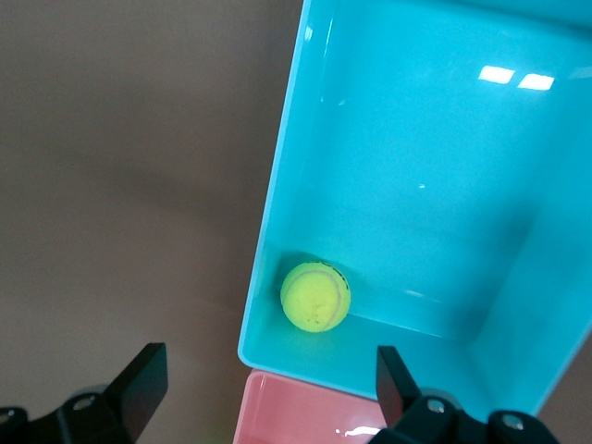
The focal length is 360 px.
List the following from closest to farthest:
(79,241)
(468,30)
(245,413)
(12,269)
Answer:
(468,30) → (245,413) → (79,241) → (12,269)

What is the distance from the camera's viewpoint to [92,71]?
1.077 feet

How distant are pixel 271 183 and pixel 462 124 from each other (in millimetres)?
173

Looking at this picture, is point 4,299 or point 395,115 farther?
point 4,299

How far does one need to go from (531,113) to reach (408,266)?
0.164 meters

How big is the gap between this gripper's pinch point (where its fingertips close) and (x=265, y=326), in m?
0.169

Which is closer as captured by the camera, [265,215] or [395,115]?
[265,215]

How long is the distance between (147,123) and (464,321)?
14.29 inches

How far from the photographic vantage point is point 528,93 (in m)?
0.277

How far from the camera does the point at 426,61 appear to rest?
0.281 m

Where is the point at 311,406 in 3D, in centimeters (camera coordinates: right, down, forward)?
(1.5, 21.8, 42.4)

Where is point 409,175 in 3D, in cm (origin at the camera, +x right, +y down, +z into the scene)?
(9.7, -4.2, 31.4)

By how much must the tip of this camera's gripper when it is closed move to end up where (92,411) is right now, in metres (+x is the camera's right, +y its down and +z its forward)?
(-0.049, -0.005, -0.061)

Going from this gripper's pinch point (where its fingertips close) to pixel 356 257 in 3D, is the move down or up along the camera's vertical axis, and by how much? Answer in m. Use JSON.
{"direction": "up", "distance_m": 0.026}

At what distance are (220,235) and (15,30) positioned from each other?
26.4 cm

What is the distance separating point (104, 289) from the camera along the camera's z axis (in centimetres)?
41.6

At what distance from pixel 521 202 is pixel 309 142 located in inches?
7.48

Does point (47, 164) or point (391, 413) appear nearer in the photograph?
point (391, 413)

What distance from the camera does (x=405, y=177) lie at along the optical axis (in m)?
0.315

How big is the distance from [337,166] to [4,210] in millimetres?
376

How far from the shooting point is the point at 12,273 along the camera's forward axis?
429 mm

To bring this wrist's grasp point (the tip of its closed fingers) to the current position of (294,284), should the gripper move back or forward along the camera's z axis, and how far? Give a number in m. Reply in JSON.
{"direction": "forward", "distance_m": 0.153}

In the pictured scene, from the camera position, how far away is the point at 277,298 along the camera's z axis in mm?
359

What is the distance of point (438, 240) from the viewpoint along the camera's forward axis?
1.080 ft

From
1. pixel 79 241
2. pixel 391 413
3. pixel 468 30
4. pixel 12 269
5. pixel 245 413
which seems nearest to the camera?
pixel 391 413

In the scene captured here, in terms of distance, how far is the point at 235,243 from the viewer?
1.203 ft

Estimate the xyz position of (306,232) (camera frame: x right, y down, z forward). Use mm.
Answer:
(8, 9, 348)
